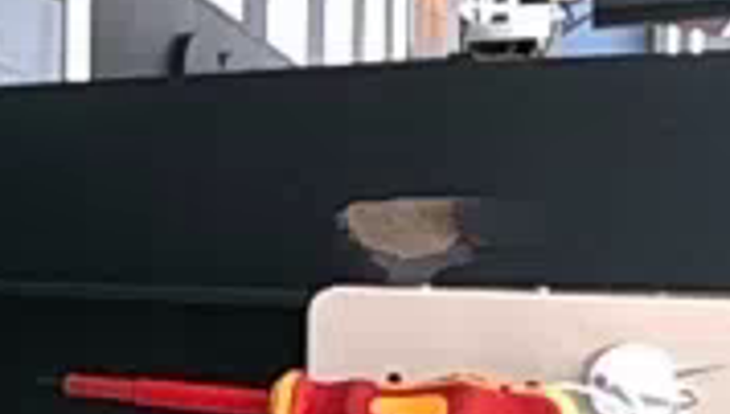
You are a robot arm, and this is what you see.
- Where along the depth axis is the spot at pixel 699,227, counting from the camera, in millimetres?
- It's 404 mm away.
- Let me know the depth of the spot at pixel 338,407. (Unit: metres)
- Roughly 0.301 m.
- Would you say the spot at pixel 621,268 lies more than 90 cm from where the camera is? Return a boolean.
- False
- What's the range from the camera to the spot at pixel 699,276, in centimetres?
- It's roughly 40.3 cm from the lens.
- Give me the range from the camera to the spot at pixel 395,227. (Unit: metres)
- Roughly 0.431 m.
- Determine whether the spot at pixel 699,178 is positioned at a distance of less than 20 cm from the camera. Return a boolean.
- False
